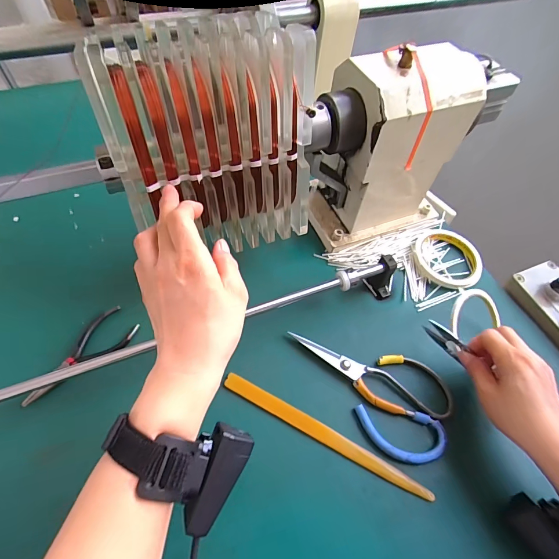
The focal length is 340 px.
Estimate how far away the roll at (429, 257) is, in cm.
47.5
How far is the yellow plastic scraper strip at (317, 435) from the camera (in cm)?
35.1
